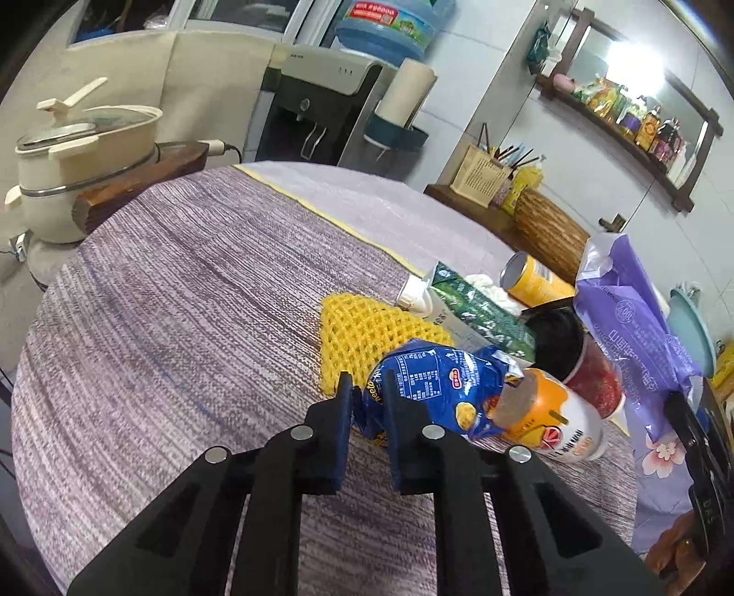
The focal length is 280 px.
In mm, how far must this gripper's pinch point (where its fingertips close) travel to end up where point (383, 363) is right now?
15

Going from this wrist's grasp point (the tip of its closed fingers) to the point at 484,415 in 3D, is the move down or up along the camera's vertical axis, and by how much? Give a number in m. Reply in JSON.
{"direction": "down", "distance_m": 0.031}

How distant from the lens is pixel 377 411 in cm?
12.8

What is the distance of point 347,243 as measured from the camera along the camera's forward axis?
0.298m

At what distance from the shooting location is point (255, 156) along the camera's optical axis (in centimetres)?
75.4

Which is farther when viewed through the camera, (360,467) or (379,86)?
(379,86)

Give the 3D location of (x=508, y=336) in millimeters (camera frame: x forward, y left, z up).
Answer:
(215, -118, -25)

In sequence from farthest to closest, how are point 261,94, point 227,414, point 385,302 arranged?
point 261,94
point 385,302
point 227,414

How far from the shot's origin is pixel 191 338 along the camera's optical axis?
155 mm

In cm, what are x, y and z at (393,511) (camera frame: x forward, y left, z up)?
(13.1, -1.5, -11.8)

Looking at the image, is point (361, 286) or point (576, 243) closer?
point (361, 286)

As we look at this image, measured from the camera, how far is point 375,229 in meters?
0.351

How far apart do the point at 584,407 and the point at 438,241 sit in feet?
0.995

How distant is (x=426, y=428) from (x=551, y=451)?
180 millimetres

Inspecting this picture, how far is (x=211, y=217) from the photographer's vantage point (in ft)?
0.792

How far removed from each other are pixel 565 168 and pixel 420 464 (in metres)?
1.165

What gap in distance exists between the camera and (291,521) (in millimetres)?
46

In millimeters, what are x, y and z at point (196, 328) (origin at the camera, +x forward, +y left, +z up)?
(160, 114, -14)

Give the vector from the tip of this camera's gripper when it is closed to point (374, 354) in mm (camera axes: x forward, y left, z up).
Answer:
(43, -4, 6)

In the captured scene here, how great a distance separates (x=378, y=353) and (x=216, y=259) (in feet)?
0.505

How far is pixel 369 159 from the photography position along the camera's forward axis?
2.086 ft

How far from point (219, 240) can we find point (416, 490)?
0.243m

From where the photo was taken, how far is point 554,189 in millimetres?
835

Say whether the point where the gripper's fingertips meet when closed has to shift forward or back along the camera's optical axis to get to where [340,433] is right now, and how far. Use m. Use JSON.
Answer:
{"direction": "back", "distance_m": 0.050}

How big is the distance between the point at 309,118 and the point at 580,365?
0.747m

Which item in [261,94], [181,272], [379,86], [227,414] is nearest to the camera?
[227,414]

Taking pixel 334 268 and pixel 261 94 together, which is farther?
pixel 261 94
